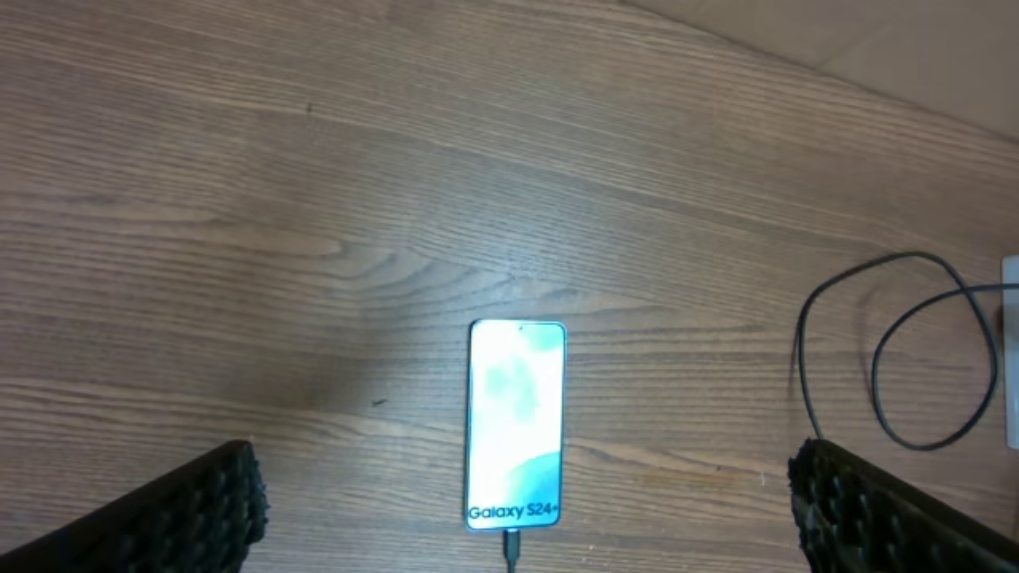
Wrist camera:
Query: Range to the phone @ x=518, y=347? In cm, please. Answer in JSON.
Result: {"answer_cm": 39.6}
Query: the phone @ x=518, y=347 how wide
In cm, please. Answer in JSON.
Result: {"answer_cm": 7.4}
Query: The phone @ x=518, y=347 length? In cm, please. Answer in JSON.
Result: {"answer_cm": 15.7}
